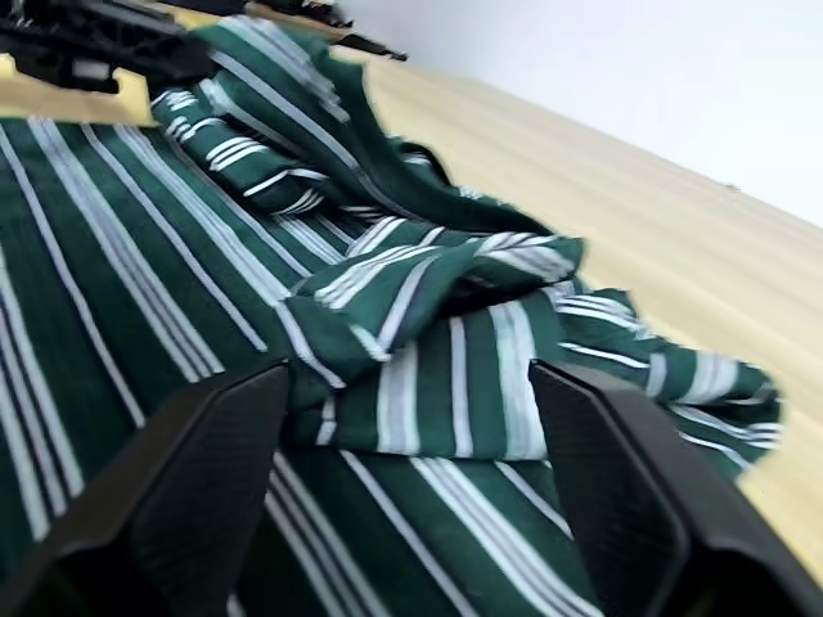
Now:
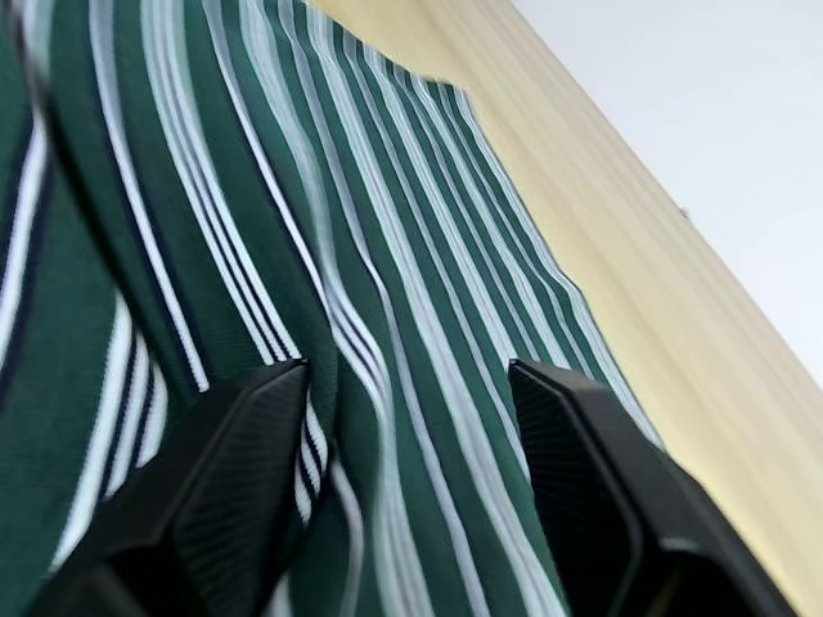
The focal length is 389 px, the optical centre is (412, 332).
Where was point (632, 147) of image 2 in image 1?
[666, 151]
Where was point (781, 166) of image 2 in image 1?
[809, 115]
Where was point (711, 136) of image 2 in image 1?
[735, 116]
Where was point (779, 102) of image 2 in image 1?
[781, 68]
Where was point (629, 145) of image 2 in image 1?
[664, 151]
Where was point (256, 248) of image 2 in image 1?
moved
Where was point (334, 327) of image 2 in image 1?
moved
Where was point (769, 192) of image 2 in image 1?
[810, 138]
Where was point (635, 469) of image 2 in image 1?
on the gripper
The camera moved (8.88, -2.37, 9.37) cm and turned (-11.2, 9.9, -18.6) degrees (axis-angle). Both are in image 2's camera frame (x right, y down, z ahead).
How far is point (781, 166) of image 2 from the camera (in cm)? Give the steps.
In image 1: (809, 115)
Lens distortion: too large to triangulate
Estimated depth ≈ 49.0 cm
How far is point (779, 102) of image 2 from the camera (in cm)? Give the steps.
In image 1: (781, 68)
Lens distortion: too large to triangulate
Estimated depth ≈ 48.1 cm
